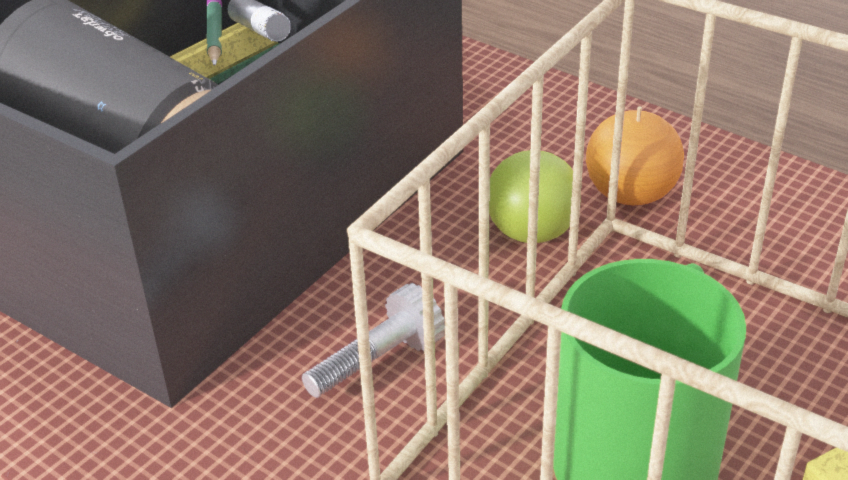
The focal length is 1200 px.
Question: Depth of point <484, 15> from the viewer? Answer in millimeters. Return JSON.
Answer: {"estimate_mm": 2740}

Question: If you stretched a string from the mug at <627, 404> straight to the pen at <214, 30>, how long would it be? Answer in millimeters. Return JSON.
Answer: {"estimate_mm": 396}

Question: Tell me the distance from the camera to the bolt at <381, 339>. Answer in millimeters. Return JSON.
Answer: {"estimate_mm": 688}

Question: what is distance of the battery at <260, 19> to the camera
Answer in millimeters. Return JSON.
Answer: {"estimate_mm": 762}

Question: Could you estimate how far the pen at <214, 30> is from the camera? Answer in millimeters. Return JSON.
Answer: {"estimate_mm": 796}

Question: For my depth test, please say which of the mug at <627, 404> and point <128, 299> is the farther object. Return JSON.
Answer: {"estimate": "point <128, 299>"}

